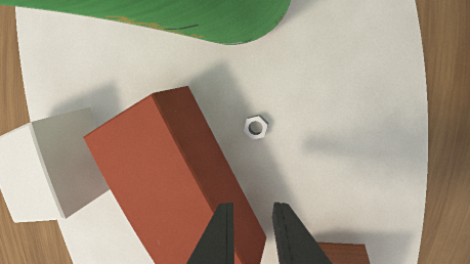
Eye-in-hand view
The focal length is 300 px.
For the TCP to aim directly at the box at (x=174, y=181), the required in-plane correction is one inch left and zero inches up.
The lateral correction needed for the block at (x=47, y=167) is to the left.
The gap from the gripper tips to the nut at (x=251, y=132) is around two inches.
